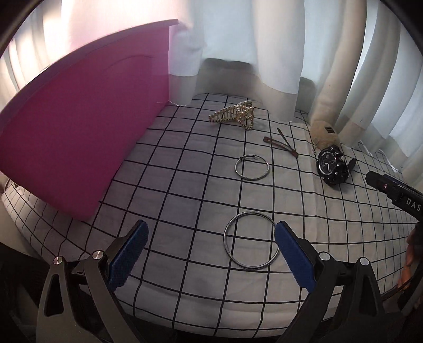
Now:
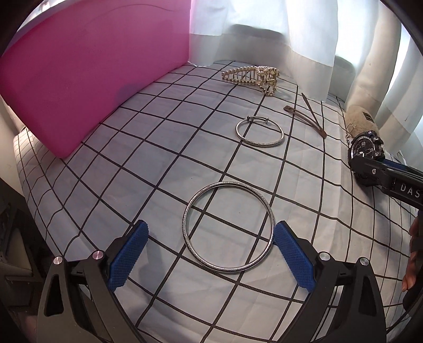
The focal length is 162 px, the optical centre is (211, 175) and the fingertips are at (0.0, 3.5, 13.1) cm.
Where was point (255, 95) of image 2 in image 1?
[239, 132]
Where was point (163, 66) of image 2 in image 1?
[151, 113]
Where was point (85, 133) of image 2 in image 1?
[101, 192]
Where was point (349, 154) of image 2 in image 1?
[317, 165]
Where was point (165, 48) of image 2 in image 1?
[151, 95]
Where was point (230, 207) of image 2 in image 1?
[249, 228]
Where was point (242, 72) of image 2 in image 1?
[225, 112]
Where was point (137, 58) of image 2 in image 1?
[132, 112]
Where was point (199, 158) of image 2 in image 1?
[218, 200]
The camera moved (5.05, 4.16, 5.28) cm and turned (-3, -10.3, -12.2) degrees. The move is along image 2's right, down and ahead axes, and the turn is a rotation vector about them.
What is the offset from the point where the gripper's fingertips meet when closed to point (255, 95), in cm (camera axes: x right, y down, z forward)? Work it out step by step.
In image 1: (239, 132)
Lens distortion: too large to triangulate
Depth by eye: about 20.5 cm
Right of the camera: about 6.3 cm
Down from the camera: about -11.4 cm
Offset = (right, down, depth) - fingertips = (6.3, -11.4, 20.5) - (0.0, 3.5, 13.1) = (6.3, -14.9, 7.4) cm
Between the fingers? no
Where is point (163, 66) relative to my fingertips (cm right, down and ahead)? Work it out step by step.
In image 1: (151, 113)
Lens distortion: too large to triangulate
Depth by eye: about 22.5 cm
Right of the camera: about -8.3 cm
Down from the camera: about -18.9 cm
Offset = (right, down, depth) - fingertips = (-8.3, -18.9, 22.5) - (0.0, 3.5, 13.1) = (-8.3, -22.4, 9.4) cm
Between the fingers? no
